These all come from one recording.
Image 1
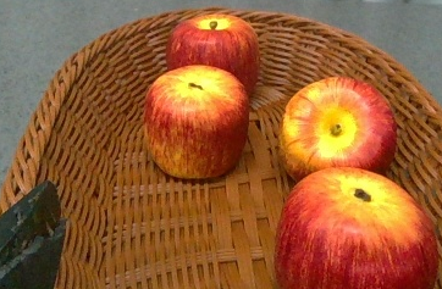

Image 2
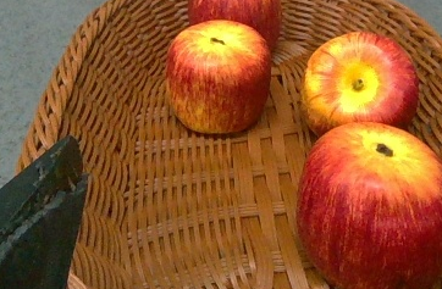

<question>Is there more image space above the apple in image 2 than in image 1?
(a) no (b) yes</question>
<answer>a</answer>
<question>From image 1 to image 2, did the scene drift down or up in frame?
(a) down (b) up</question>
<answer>b</answer>
